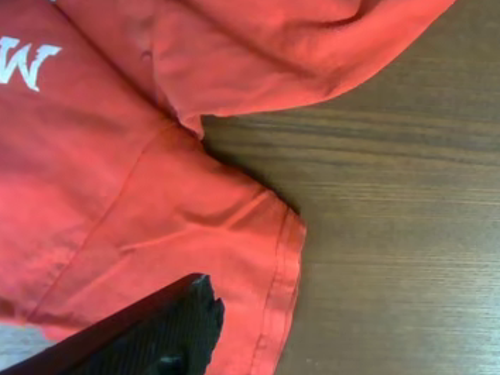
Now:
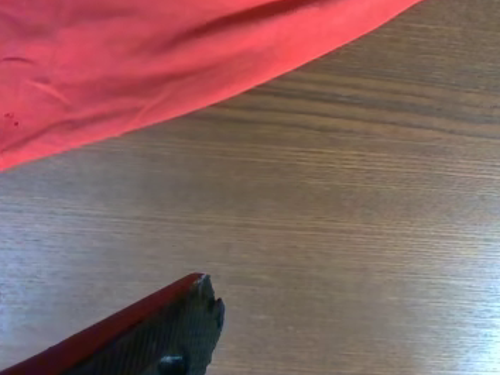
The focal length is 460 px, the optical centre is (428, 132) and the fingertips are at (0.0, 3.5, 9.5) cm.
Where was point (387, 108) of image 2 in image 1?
[397, 140]
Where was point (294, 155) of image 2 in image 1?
[309, 189]
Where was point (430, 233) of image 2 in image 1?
[444, 261]
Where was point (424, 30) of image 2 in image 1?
[430, 63]
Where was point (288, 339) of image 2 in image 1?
[307, 372]
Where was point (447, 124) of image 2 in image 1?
[456, 154]
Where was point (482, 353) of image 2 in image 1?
out of view
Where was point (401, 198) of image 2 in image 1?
[415, 227]
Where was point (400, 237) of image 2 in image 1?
[415, 266]
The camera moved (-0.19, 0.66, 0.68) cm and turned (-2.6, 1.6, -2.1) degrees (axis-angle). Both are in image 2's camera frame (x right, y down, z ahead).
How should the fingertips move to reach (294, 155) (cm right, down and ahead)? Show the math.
In image 1: (309, 189)
Lens distortion: small
With the camera's turn undone = (309, 189) rotated by (2.6, -1.6, 2.1) degrees = (294, 164)
Shift in y = 164 - 155 = 9 px, too small to triangulate
Depth by eye ~ 29.9 cm
Right of the camera = (x - centre x) * depth / focal length = (294 - 428) * 29.9 / 460 = -8.7 cm
Down from the camera = (y - centre y) * depth / focal length = (155 - 132) * 29.9 / 460 = 1.5 cm
From the fingertips = (right, down, depth) - fingertips = (-8.7, 1.5, 29.9) - (0.0, 3.5, 9.5) = (-8.7, -2.0, 20.4) cm
Between the fingers? no
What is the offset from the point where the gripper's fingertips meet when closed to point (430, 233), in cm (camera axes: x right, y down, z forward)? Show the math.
In image 1: (444, 261)
Lens distortion: small
With the camera's turn undone = (444, 261) rotated by (2.6, -1.6, 2.1) degrees = (427, 239)
Shift in y = 239 - 233 = 6 px, too small to triangulate
Depth by eye ~ 31.3 cm
Right of the camera = (x - centre x) * depth / focal length = (430 - 428) * 31.3 / 460 = 0.1 cm
Down from the camera = (y - centre y) * depth / focal length = (233 - 132) * 31.3 / 460 = 6.9 cm
From the fingertips = (right, down, depth) - fingertips = (0.1, 6.9, 31.3) - (0.0, 3.5, 9.5) = (0.1, 3.4, 21.8) cm
Between the fingers? no
